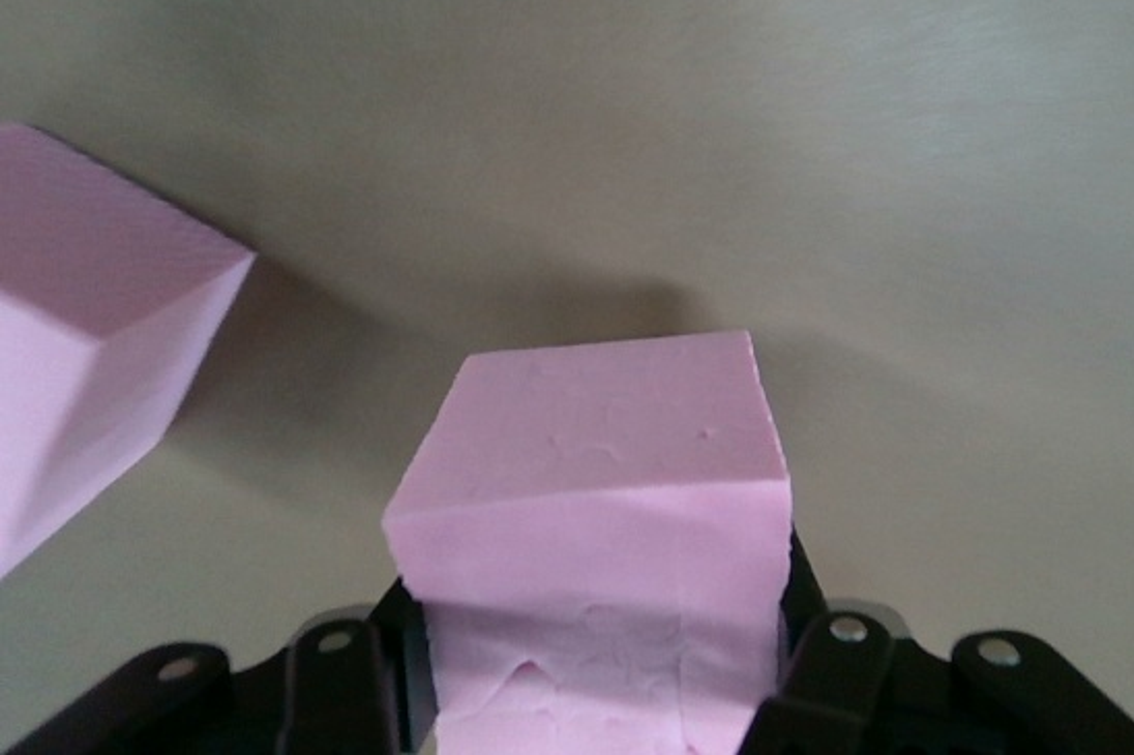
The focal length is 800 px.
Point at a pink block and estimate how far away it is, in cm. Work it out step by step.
Position in the image: (586, 522)
Edge pixels: (390, 544), (787, 544)
Size in the image = 787 − 390 = 397 px
Actual size ≈ 6.0 cm
Depth = focal length × actual size ÷ size in the image = 800 × 6.0 ÷ 397 = 12.1 cm
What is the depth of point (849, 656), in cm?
10.7
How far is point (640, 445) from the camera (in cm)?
12.7
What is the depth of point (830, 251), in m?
0.20
